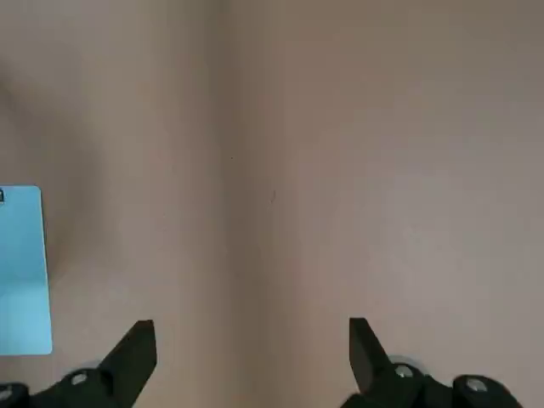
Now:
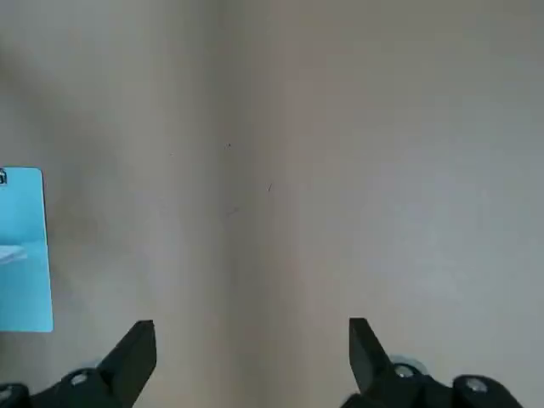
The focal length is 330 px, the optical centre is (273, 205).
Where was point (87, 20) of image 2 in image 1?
[86, 39]
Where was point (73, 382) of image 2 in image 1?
on the gripper
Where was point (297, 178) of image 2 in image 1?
[296, 189]
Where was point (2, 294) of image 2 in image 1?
out of view
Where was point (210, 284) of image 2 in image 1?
[213, 295]
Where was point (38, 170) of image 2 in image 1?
[37, 188]
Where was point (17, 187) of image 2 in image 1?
[15, 205]
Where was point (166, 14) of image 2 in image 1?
[165, 32]
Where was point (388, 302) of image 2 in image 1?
[388, 306]
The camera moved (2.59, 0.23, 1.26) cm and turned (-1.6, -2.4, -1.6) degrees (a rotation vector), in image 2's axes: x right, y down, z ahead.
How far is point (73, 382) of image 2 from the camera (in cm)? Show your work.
In image 1: it moves with the camera, so can't triangulate
Depth by eye: about 9.4 cm
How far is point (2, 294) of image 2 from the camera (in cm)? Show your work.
In image 1: out of view, so can't triangulate
Depth by eye: about 60.0 cm
